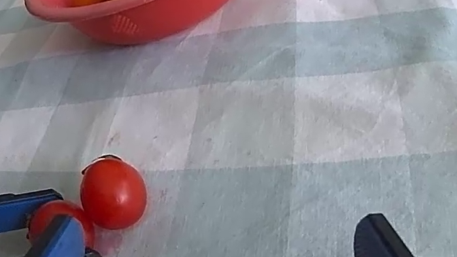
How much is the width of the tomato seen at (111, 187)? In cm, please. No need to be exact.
3cm
